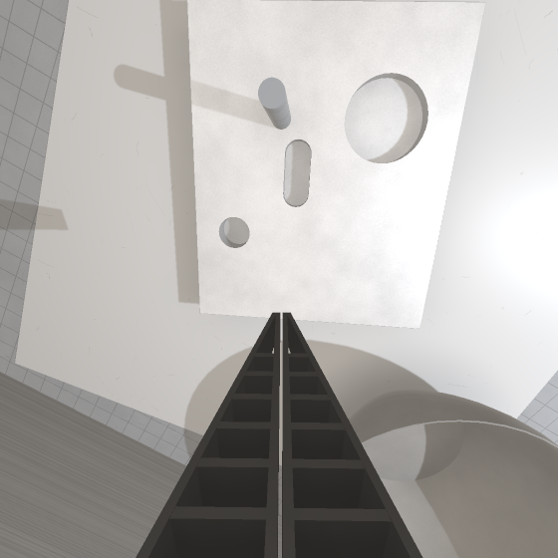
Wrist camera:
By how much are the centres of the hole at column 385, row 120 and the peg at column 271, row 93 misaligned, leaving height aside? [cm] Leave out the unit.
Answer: 6
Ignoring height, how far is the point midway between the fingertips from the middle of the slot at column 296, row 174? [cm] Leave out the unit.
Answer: 6
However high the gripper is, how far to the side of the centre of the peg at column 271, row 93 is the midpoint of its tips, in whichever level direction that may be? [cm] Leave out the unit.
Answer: 9
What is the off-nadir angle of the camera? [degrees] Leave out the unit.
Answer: 18
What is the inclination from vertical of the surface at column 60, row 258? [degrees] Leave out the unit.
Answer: 90
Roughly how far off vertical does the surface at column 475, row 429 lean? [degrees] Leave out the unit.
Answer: 37
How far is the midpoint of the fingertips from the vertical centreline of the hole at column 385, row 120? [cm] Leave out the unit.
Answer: 10
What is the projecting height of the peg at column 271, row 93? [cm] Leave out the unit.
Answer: 6
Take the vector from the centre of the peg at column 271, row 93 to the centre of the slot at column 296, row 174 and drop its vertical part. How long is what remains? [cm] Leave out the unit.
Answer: 3
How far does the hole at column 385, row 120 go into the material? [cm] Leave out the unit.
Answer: 1
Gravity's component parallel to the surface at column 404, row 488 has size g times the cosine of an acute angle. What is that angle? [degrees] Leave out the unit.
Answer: 37
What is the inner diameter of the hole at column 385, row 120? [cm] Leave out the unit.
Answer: 5
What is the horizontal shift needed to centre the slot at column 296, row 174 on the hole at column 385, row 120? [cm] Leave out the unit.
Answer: 6
